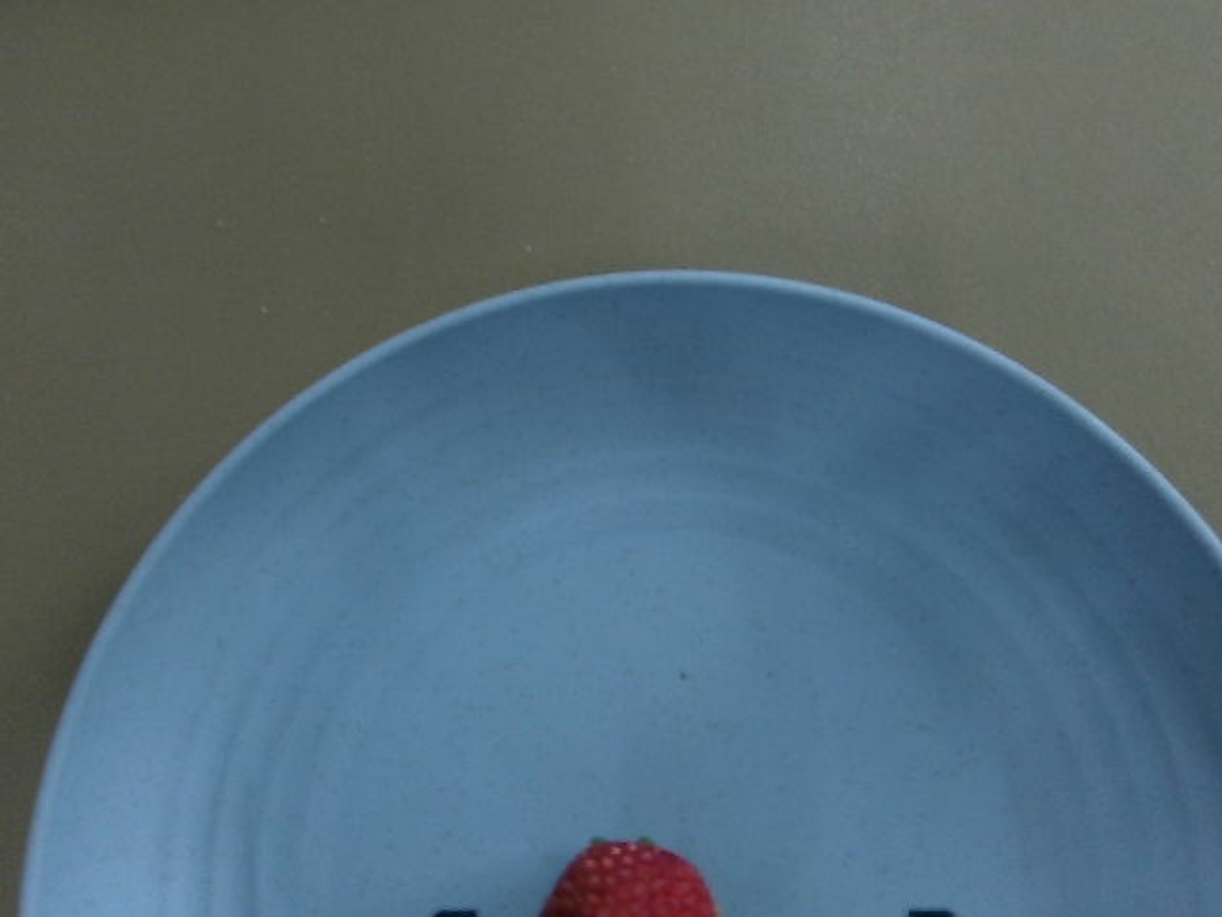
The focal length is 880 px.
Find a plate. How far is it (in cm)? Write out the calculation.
Location: (736, 568)
Edge pixels: (622, 276), (622, 833)
Apparent size = 833 - 276 = 557 px
Real size ~ 11.2 cm
Distance from the camera = focal length * real size / apparent size = 880 * 11.2 / 557 = 17.7 cm
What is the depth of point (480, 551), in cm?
18.6
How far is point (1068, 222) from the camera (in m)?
0.194
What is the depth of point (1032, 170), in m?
0.197
